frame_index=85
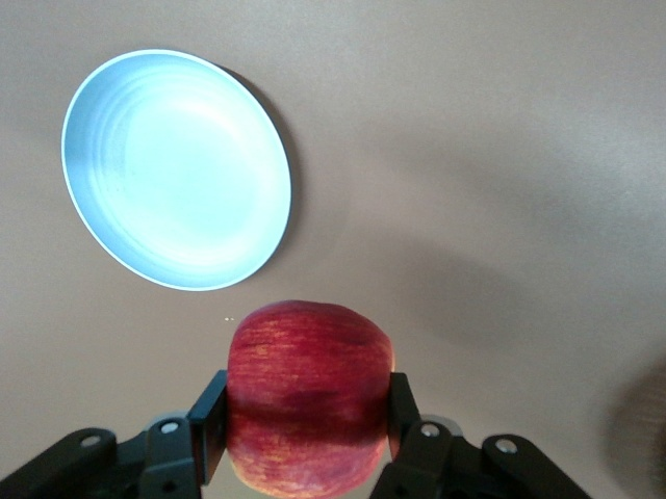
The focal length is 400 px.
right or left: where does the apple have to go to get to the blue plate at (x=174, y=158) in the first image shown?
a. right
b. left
b.
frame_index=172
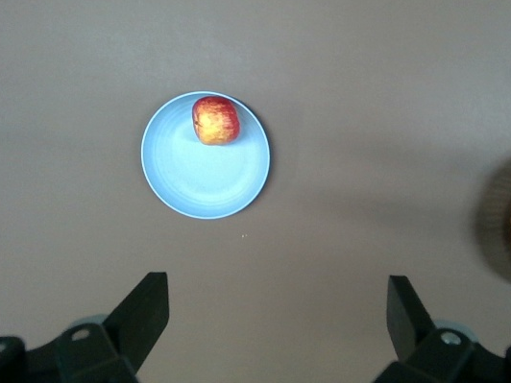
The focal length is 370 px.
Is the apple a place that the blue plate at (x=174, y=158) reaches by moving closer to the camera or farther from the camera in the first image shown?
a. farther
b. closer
b.
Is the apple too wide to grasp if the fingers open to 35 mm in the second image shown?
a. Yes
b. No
a.
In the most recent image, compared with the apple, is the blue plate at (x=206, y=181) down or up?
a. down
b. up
a.
